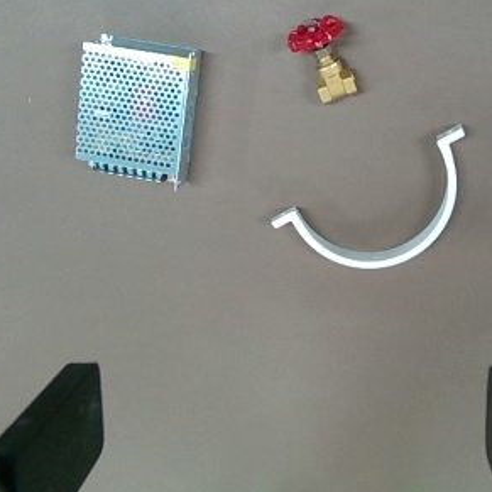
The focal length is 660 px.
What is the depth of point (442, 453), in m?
0.684
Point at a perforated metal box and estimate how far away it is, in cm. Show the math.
Position in the image: (139, 83)
Endpoints: (79, 103), (194, 117)
Size in pixels = sqrt((194 - 79)**2 + (117 - 103)**2) = 116 px
Physical size ~ 10.7 cm
Distance = focal length * physical size / size in pixels = 660 * 10.7 / 116 = 60.9 cm
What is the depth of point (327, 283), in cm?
65.5
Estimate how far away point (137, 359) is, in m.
0.688
